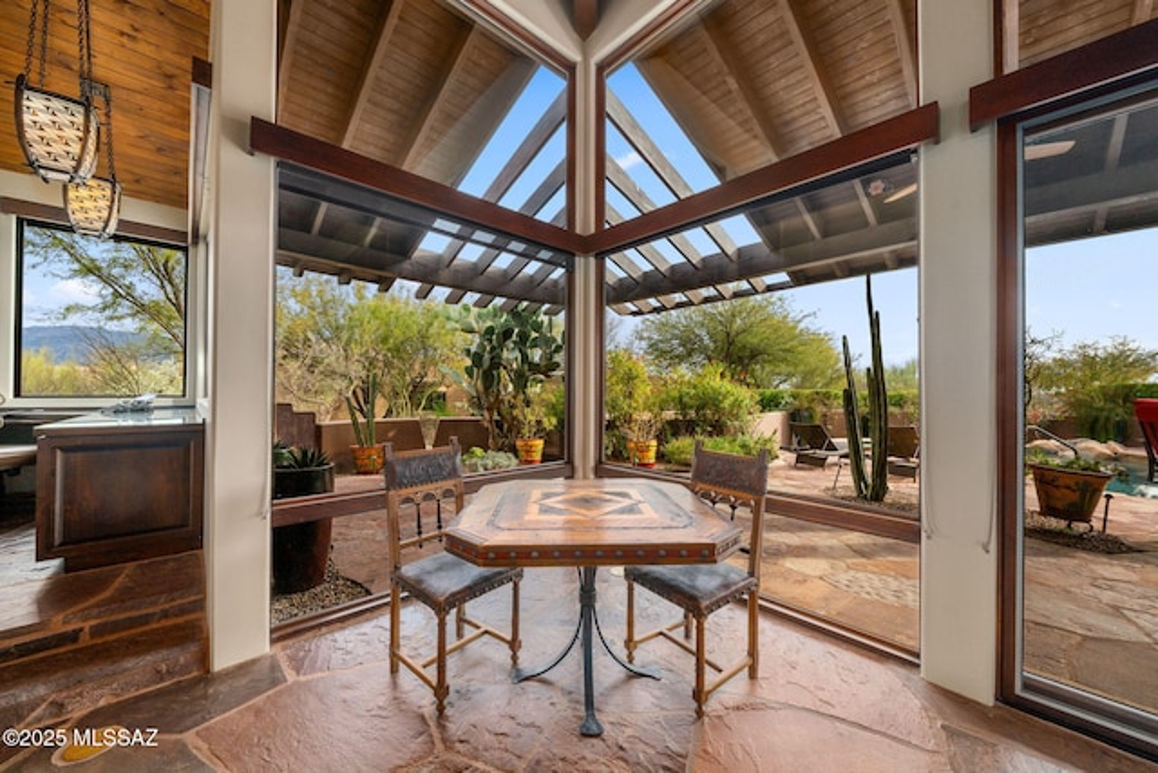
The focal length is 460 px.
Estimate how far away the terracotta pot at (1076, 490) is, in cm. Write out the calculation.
Edges: (1031, 476), (1112, 476)
Real size ≈ 34.7 cm
Size in the image = 1112 - 1031 = 81 px
Distance from the camera = focal length · real size / size in the image = 460 · 34.7 / 81 = 197.1 cm
